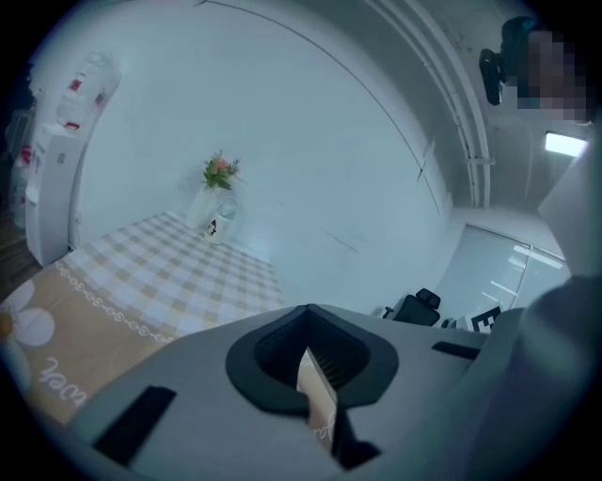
In this picture, how far from the camera is the point at (308, 191)? In mm, please. -> About 776mm.
How much farther off is the point at (357, 253) than the point at (242, 188)? In mm, please. -> About 373mm.
How far away from the viewer does the point at (260, 197) sit? In mm, please. -> About 700mm.
How far is the point at (247, 213) from where the picture was taken? In mm, please. -> About 702mm.
Which is further into the scene, the point at (316, 267) or the point at (277, 248)? -> The point at (316, 267).
Length of the straight line joining the point at (308, 191) and the point at (316, 267)? In mm, please. -> About 496mm.
Length of the straight line joining the point at (247, 213) and the point at (242, 188)? In mm, please. -> About 133mm.
Any idea how far the point at (277, 248) is from the point at (357, 253)? In mm, please. -> About 610mm.
